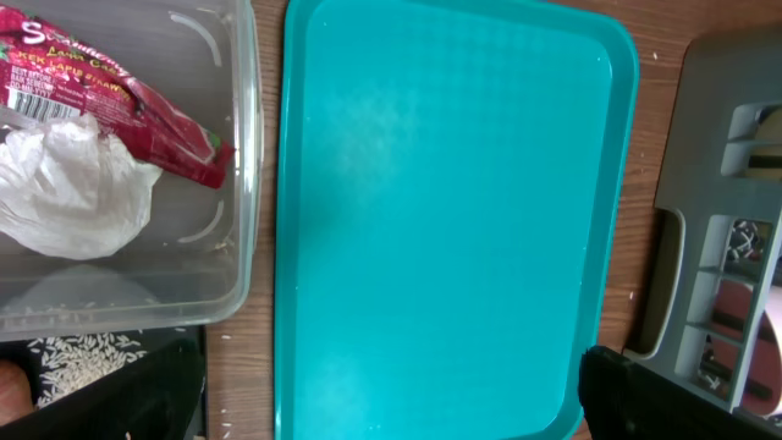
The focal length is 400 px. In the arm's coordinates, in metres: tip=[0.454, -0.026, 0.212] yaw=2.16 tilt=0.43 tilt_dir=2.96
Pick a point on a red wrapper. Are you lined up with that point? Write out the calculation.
Red wrapper: pixel (64, 81)
Where the gripper would land: (303, 223)
Gap right in the picture ≈ -0.136 m
Gap up in the picture ≈ 0.091 m
Picture right, in the arm's axes = (cos(yaw), sin(yaw)) = (cos(2.16), sin(2.16)) = (-0.556, 0.831)
Picture up, in the arm's axes = (-sin(yaw), cos(yaw)) = (-0.831, -0.556)
Move = gap right × picture right + gap up × picture up = -0.136 × (-0.556, 0.831) + 0.091 × (-0.831, -0.556) = (0.000, -0.164) m
Target = tip + move = (0.454, -0.026) + (0.000, -0.164) = (0.454, -0.190) m
Distance to move = √(0.000² + (-0.164)²) = 0.164 m
Lined up (within 0.02 m)? 0.164 ≥ 0.02, so no
